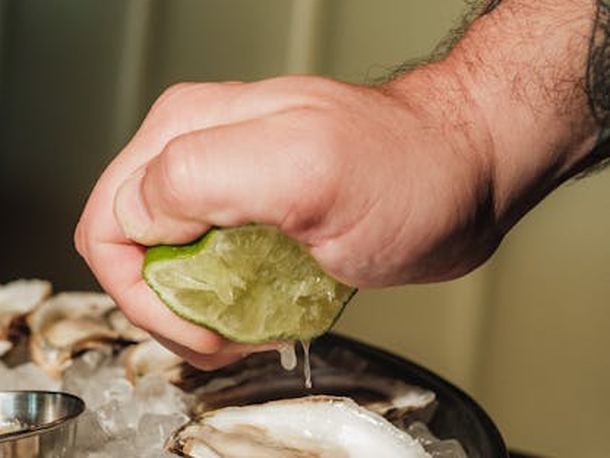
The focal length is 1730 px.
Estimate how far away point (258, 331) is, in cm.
51.2
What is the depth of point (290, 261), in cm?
50.5
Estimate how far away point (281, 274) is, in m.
0.509
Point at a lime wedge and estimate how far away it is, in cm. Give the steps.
Location: (247, 284)
Edges: (144, 265), (345, 303)
Size in pixels = sqrt((345 - 144)^2 + (303 - 265)^2) = 205 px
Real size ≈ 6.0 cm
Distance = focal length * real size / size in pixels = 1730 * 6.0 / 205 = 50.6 cm
